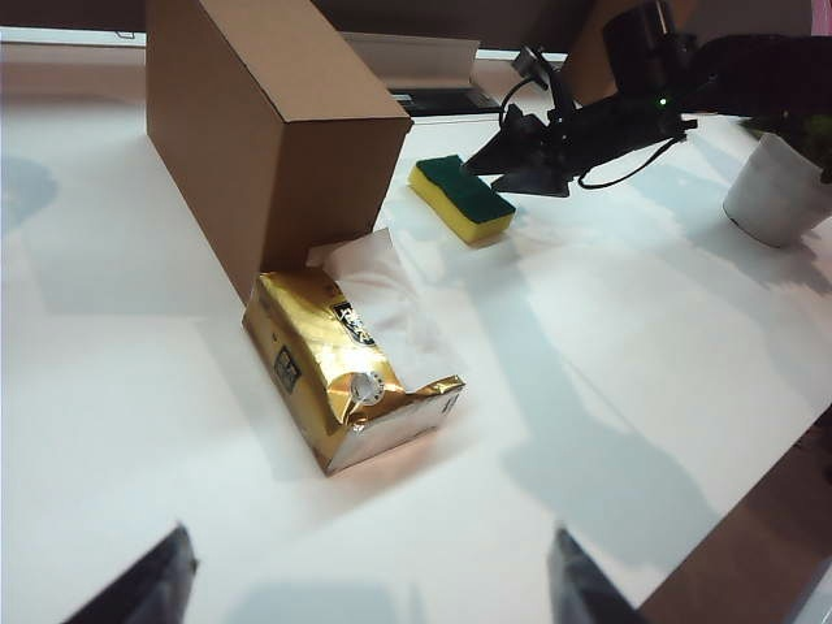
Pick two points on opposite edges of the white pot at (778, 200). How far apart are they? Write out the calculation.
True span ≈ 13.0 cm
Opposite edges: (752, 234), (807, 161)
Span in the image = √((807 - 752)² + (234 - 161)²) = 91 px
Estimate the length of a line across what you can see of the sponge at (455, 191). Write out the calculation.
True span ≈ 11.1 cm
Opposite edges: (424, 160), (497, 233)
Span in the image = √((497 - 424)² + (233 - 160)²) = 103 px
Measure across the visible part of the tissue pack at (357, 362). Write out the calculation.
True span ≈ 14.0 cm
Opposite edges: (308, 268), (401, 444)
Span in the image = √((401 - 308)² + (444 - 268)²) = 199 px
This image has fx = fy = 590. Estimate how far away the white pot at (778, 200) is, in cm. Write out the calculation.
Depth = focal length · true span / span in the image = 590 · 13.0 / 91 = 84.3 cm
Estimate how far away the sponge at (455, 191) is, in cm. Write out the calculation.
Depth = focal length · true span / span in the image = 590 · 11.1 / 103 = 63.6 cm
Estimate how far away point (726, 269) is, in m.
0.788
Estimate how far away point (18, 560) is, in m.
0.298
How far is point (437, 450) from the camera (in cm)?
43.2
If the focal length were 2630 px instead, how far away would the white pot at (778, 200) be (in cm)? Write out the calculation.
Depth = focal length · true span / span in the image = 2630 · 13.0 / 91 = 375.7 cm
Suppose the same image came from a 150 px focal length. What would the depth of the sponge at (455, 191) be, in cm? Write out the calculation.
Depth = focal length · true span / span in the image = 150 · 11.1 / 103 = 16.2 cm
